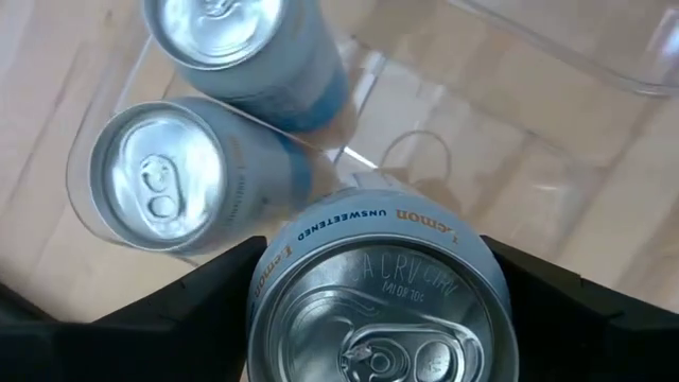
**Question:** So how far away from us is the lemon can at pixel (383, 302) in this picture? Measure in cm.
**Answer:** The lemon can at pixel (383, 302) sits about 7.5cm away.

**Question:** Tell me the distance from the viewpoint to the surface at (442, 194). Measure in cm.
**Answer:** Roughly 23.5cm.

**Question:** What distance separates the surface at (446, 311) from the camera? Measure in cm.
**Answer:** It's about 7.5cm away.

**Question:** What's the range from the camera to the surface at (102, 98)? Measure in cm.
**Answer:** 26.5cm, roughly.

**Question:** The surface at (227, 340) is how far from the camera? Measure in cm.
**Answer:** Roughly 7.4cm from the viewpoint.

